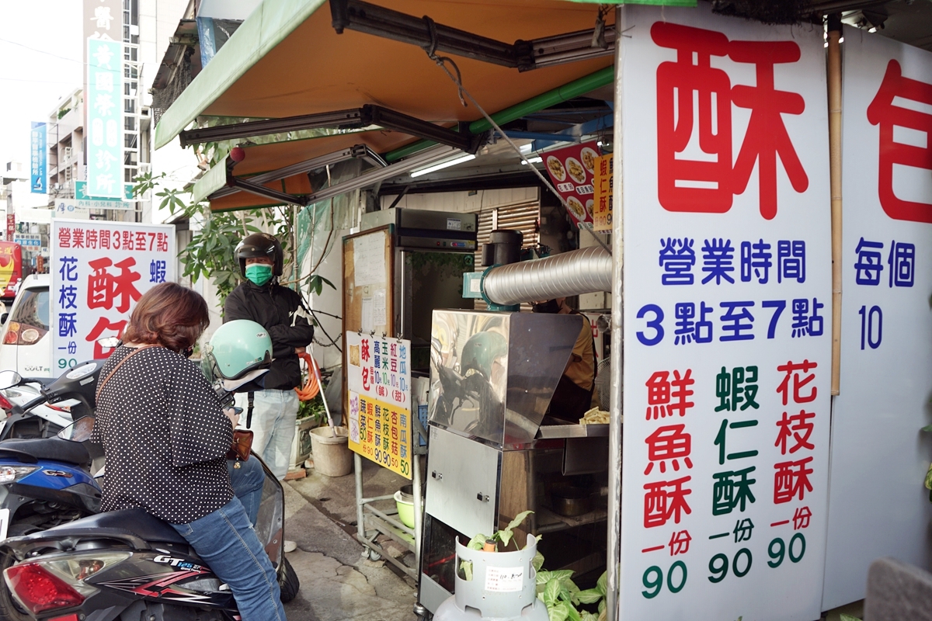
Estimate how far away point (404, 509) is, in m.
4.672
